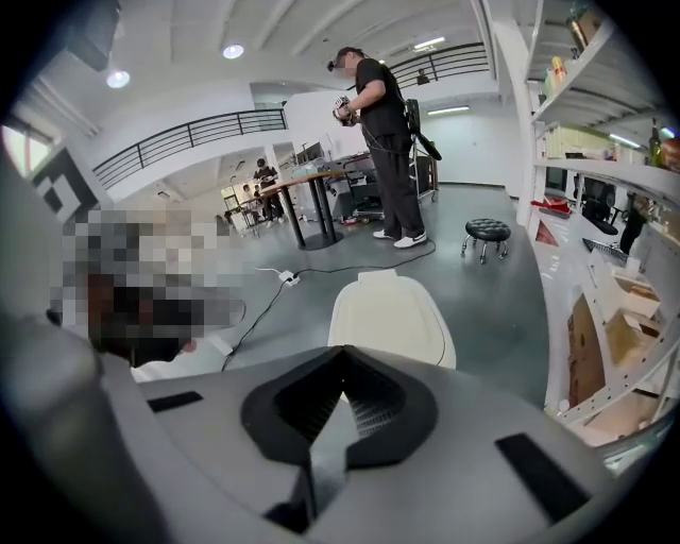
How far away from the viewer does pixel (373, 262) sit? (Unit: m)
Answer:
1.288m, roughly.
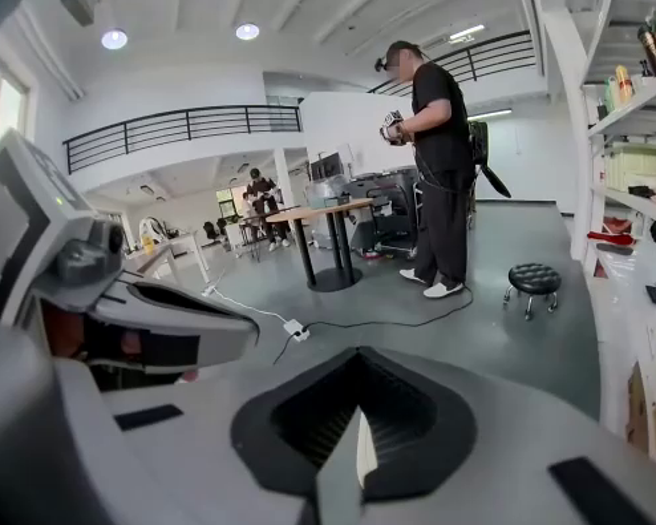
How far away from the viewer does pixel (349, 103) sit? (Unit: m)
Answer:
3.340m, roughly.
